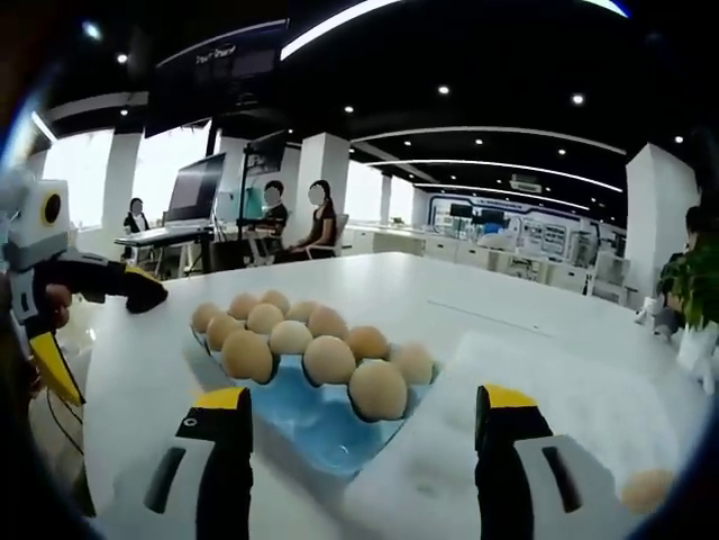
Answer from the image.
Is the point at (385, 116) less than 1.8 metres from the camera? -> no
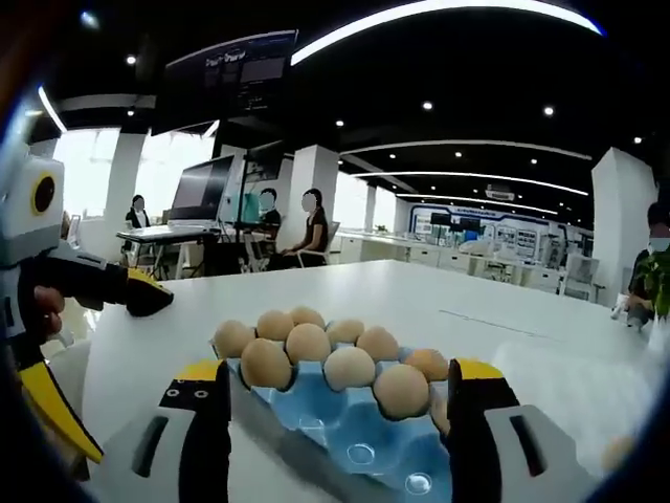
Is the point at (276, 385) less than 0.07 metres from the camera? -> no
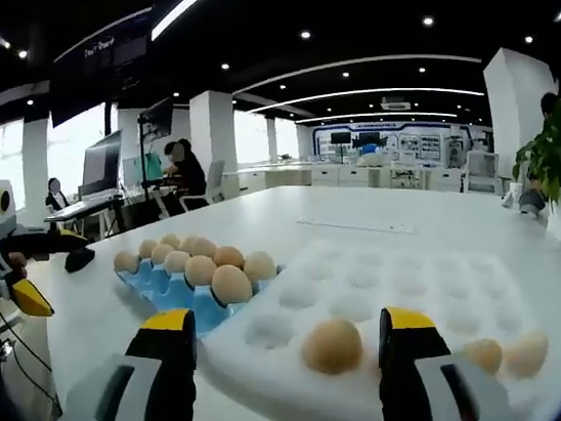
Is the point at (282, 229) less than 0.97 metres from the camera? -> yes
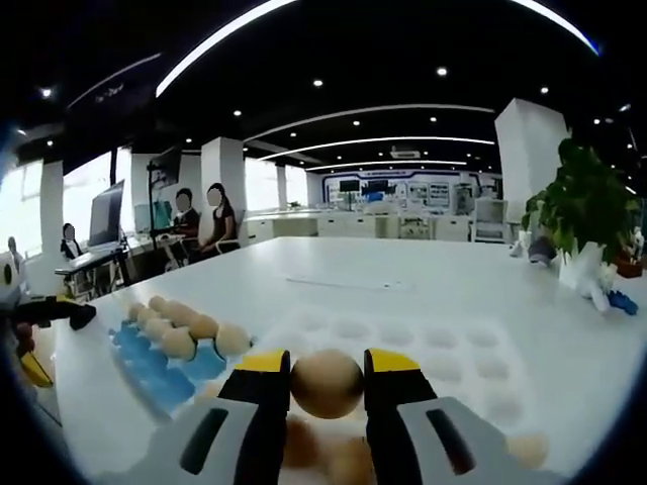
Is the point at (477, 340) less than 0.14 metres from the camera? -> no
